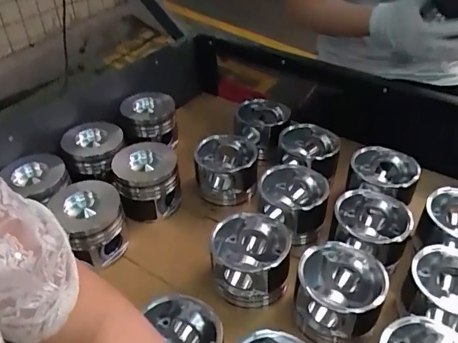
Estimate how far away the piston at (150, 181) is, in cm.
80.3
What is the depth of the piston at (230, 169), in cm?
82.9
